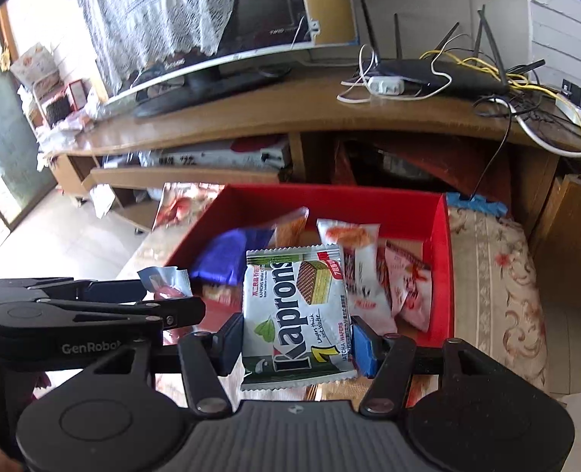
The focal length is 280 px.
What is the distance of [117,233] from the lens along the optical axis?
101.5 centimetres

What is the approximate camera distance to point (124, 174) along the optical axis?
0.625m

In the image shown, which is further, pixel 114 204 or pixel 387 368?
pixel 114 204

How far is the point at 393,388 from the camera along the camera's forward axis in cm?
6.0

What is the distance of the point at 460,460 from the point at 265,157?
0.463 m

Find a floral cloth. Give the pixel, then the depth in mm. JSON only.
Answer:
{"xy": [499, 279], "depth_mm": 258}

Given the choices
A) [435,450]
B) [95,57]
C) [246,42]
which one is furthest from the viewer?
[95,57]

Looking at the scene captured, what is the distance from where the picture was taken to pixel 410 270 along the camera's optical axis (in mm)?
281

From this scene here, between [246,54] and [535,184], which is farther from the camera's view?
[246,54]

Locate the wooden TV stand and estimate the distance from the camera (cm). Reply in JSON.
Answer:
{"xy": [277, 111], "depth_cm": 40.4}

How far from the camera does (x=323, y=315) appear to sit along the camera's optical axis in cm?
12.9

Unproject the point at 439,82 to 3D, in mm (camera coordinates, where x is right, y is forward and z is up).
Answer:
(230, 354, 246)

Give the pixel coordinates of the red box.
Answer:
[442,256]

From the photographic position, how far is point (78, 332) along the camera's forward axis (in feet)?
0.262

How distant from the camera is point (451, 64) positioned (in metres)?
0.404

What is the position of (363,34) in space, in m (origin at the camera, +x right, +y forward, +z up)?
(0.156, 0.498, 0.447)

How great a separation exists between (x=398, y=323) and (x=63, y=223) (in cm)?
177.5

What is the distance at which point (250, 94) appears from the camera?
1.736 feet

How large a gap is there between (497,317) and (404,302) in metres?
0.114

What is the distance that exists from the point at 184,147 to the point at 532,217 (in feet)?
2.274
